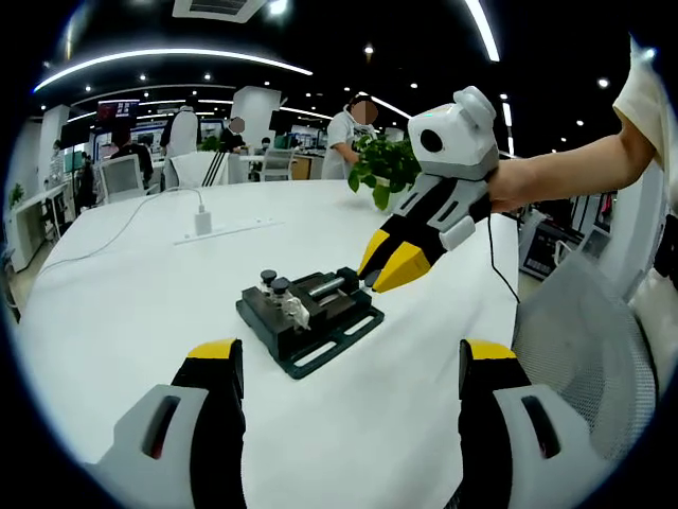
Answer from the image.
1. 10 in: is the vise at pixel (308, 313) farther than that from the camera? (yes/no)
no
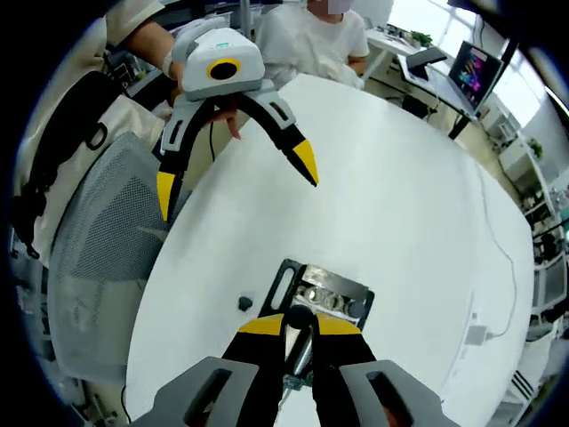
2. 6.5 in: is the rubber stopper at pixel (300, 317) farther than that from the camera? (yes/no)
no
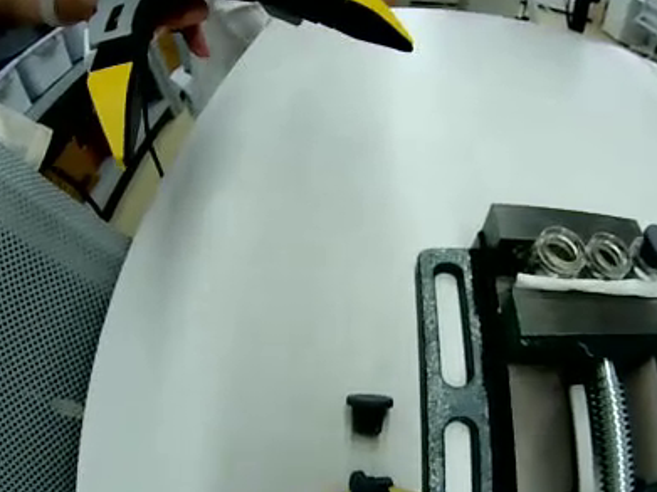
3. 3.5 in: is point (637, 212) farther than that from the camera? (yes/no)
yes
